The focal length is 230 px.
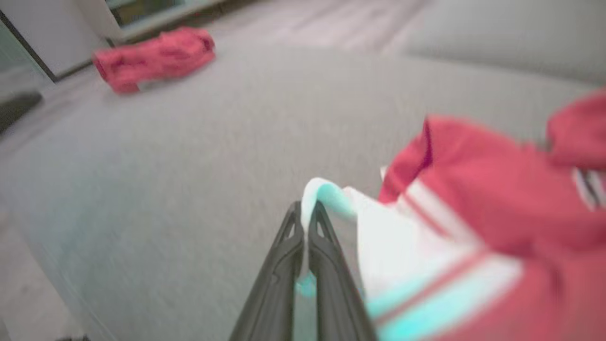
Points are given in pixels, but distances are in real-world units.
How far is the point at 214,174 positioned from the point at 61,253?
0.506ft

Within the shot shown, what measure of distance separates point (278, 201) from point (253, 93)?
177mm

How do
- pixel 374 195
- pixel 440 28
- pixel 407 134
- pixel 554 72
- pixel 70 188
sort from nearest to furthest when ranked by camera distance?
1. pixel 374 195
2. pixel 407 134
3. pixel 70 188
4. pixel 554 72
5. pixel 440 28

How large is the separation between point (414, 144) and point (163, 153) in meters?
0.245

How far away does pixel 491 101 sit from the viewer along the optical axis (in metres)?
0.228

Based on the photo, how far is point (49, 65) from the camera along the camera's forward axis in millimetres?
1422

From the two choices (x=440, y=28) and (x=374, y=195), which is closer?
(x=374, y=195)

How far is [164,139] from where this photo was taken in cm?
26.5

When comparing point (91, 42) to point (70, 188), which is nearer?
point (70, 188)

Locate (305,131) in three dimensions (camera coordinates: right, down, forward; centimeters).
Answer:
(0.2, -5.8, 23.2)

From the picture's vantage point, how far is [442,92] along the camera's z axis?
0.247m

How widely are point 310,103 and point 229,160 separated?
111 mm

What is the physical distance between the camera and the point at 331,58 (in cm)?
34.1

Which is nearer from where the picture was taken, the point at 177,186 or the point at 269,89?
the point at 177,186

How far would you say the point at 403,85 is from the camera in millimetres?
266

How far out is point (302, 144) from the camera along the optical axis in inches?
8.69

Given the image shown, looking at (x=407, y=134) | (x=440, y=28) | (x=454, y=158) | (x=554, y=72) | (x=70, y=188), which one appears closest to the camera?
(x=454, y=158)

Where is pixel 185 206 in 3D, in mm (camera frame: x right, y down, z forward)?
(-103, 15, 203)

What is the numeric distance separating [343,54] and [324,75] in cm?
7.8

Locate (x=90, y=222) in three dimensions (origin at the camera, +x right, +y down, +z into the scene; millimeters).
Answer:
(-204, 31, 216)

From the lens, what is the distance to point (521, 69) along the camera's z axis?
15.19 inches

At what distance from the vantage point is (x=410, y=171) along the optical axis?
153mm

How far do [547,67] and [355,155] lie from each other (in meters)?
0.437
